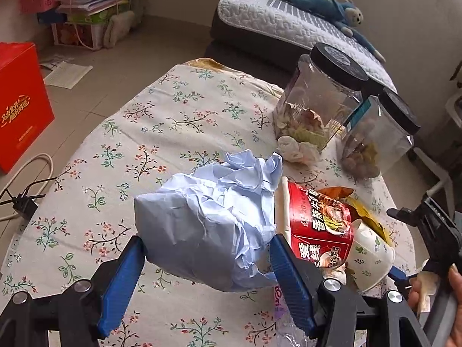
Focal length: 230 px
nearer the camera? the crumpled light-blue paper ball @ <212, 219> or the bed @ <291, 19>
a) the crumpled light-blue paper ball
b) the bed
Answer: a
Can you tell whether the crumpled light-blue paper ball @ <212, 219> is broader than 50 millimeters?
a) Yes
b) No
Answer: a
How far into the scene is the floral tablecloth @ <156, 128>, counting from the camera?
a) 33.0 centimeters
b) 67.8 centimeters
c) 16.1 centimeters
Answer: a
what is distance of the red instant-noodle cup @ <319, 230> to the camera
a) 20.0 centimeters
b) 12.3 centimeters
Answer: a
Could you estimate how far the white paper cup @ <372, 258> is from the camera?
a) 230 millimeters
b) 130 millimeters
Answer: a
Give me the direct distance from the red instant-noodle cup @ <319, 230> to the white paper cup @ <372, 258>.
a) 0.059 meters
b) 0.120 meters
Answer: b
